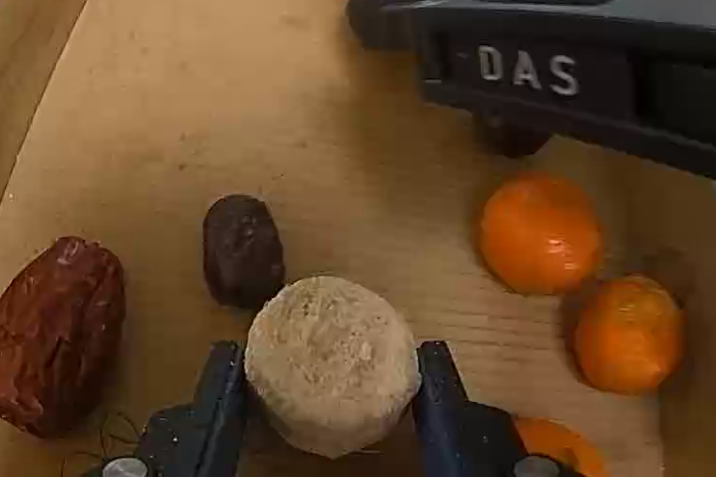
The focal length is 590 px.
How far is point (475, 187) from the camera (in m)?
0.17
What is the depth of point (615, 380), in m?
0.14
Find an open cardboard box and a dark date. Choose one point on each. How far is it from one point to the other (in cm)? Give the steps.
Open cardboard box: at (43, 17), depth ≈ 15.4 cm
Dark date: at (243, 249), depth ≈ 13.0 cm
Gap across the image ≈ 9.2 cm
Depth gap = 15.4 − 13.0 = 2.4 cm
Straight-line distance = √(gap across the image² + depth gap²) = √(9.2² + 2.4²) = 9.5 cm
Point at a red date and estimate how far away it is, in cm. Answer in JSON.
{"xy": [51, 334], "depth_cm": 10.4}
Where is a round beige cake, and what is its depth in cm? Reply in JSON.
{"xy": [331, 383], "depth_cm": 10.1}
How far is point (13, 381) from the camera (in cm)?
9.9
